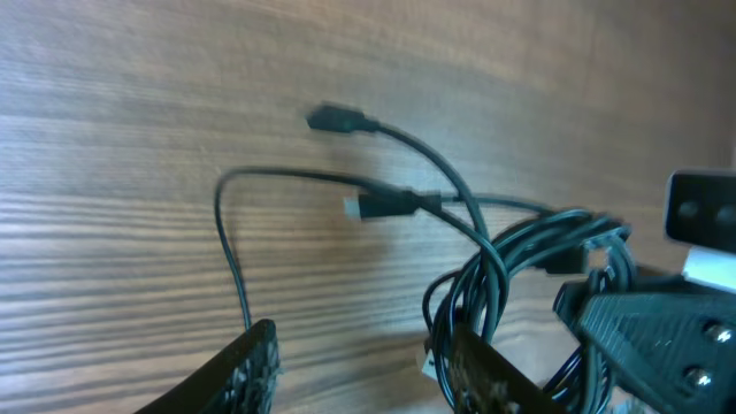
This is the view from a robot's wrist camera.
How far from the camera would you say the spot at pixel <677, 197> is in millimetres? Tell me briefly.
The camera is 206 millimetres from the spot at pixel <677, 197>.
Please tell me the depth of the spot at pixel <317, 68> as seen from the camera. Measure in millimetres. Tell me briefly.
Estimated at 257 millimetres.
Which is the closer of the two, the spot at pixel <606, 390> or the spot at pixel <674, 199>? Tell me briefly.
The closer one is the spot at pixel <606, 390>.
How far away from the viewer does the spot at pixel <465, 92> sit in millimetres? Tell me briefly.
It's about 328 millimetres away.
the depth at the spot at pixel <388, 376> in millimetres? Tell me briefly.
Estimated at 314 millimetres.
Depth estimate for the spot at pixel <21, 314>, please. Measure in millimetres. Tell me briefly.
Looks like 189 millimetres.
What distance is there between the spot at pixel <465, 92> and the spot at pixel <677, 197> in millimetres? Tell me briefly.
It's about 178 millimetres.
